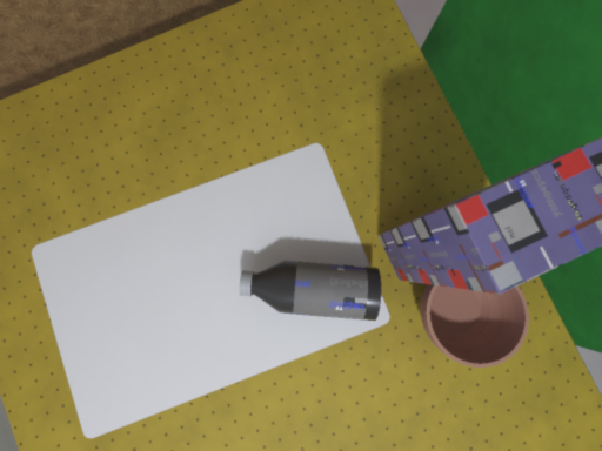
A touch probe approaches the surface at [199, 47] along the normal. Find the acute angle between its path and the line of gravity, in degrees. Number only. 0
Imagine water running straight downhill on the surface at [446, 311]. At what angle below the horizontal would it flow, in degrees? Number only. 0
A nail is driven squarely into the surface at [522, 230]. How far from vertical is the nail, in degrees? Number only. 0
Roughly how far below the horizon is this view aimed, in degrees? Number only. 83
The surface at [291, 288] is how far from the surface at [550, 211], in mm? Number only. 247
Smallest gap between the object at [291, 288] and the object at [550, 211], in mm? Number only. 25
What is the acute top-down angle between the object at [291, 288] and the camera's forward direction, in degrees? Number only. 84
